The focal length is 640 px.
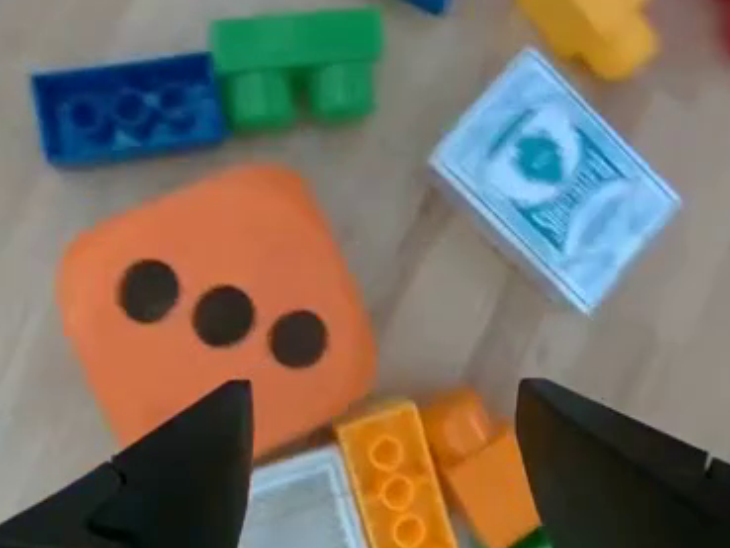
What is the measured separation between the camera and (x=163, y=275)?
172 millimetres

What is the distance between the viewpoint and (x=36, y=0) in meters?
0.24

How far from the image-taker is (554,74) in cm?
26.5

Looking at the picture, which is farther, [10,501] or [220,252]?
[10,501]

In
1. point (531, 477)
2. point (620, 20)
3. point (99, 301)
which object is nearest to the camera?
point (531, 477)

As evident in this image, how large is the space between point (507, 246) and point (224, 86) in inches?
5.06

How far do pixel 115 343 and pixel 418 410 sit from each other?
129mm

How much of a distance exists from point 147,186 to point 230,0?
83 mm

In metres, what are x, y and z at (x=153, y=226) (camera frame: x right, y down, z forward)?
(-0.058, -0.013, 0.173)

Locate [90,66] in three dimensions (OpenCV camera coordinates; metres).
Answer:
(-0.107, -0.081, 0.243)

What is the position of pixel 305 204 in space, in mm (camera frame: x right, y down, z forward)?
(-17, -20, 184)

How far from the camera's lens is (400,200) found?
0.27 meters

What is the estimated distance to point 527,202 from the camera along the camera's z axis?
262 millimetres

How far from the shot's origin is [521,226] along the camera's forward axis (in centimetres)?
26.1

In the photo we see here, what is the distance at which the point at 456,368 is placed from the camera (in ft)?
0.90

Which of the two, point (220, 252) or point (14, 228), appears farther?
point (14, 228)

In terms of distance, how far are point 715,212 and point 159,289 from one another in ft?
0.83

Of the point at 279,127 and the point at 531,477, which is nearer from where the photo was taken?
the point at 531,477

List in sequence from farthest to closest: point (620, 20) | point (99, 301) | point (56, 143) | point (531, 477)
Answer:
point (620, 20)
point (56, 143)
point (99, 301)
point (531, 477)

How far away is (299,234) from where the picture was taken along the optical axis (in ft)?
0.59

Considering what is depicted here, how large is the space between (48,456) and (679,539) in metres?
0.23

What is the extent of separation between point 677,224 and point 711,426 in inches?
3.67

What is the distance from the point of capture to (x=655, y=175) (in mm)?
297
